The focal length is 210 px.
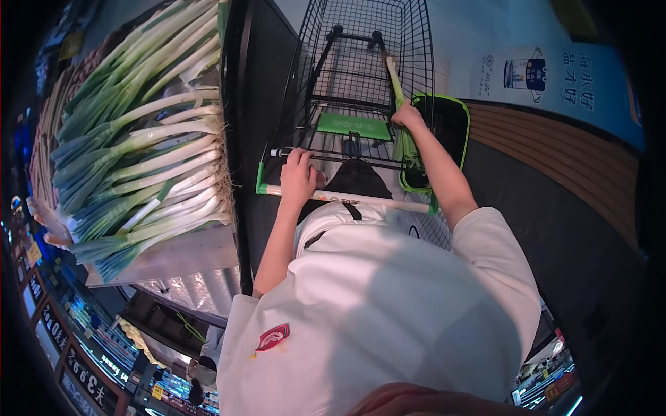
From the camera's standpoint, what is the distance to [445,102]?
1028 millimetres

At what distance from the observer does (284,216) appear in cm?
51.0

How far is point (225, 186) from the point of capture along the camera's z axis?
57.6 centimetres

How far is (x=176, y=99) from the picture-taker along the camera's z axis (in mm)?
405

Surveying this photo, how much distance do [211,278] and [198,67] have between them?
2.566ft

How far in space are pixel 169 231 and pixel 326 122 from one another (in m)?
0.655

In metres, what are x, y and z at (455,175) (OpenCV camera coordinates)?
(0.285, -0.066, 0.402)

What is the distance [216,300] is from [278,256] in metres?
0.606

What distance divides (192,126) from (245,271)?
560 mm

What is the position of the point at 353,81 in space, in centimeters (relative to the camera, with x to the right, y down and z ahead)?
(13.3, -58.2, 87.8)

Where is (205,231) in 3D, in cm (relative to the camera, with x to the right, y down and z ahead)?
(-42.2, 9.2, 65.8)

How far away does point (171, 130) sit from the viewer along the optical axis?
43.9cm

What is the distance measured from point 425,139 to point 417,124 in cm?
5.5

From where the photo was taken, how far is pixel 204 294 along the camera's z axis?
783 mm

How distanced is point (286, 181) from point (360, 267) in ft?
1.028

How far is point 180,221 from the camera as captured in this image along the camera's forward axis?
1.771 feet

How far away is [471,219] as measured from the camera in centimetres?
30.5

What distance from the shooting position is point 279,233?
499 mm
